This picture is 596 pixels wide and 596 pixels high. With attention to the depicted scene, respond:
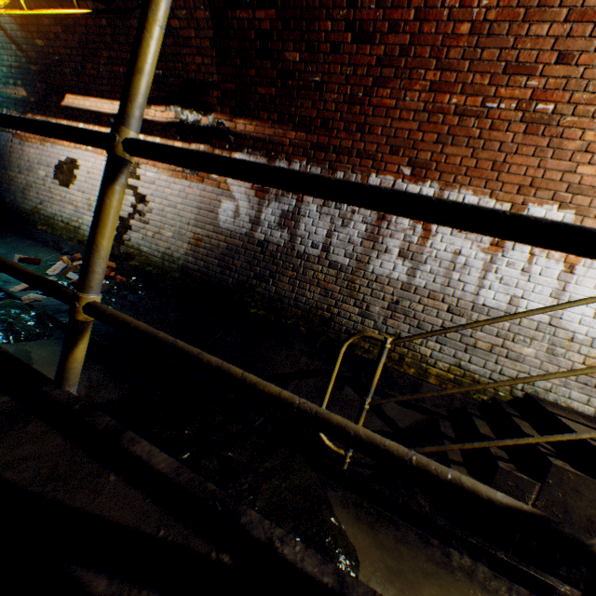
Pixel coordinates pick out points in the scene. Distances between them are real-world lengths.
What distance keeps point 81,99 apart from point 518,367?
25.8 ft

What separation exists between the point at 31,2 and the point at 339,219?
6.22 meters

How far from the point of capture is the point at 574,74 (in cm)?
267

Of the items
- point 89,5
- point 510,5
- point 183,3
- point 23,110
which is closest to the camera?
point 510,5

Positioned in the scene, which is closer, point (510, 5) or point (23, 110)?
point (510, 5)

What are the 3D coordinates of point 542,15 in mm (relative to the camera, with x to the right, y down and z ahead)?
(2100, -2429, 2561)

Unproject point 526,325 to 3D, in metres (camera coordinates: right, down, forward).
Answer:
(2.41, 0.29, 3.14)

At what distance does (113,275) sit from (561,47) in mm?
5991

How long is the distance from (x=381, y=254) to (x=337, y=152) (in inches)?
55.7

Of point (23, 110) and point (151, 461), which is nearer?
point (151, 461)

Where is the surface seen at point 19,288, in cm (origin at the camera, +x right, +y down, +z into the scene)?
(-368, -13, 394)

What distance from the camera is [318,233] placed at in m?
3.91

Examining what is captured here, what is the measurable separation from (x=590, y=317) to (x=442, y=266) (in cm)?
143

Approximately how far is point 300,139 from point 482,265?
8.94 feet

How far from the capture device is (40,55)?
539cm

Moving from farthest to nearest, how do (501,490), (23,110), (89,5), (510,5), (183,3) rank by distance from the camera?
(23,110) → (89,5) → (183,3) → (510,5) → (501,490)

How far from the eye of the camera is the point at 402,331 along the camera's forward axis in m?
3.56

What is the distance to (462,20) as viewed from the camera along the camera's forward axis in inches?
110

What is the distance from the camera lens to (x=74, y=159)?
5.45 meters

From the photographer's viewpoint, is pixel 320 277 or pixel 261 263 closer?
pixel 320 277

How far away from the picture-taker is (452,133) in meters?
3.24

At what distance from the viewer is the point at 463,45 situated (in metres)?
2.89

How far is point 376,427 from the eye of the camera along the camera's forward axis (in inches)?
118
